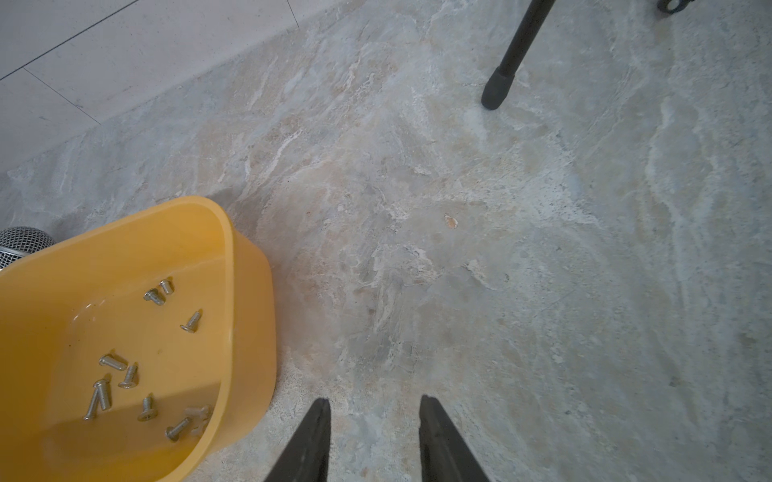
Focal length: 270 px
Q1. Left or right of the claw is the screw @ column 173, row 430?
A1. Left

Q2. Report the distance the screw @ column 173, row 430 lies ahead of the fingertips along the gripper's heading.
A2. Around 6.3 centimeters

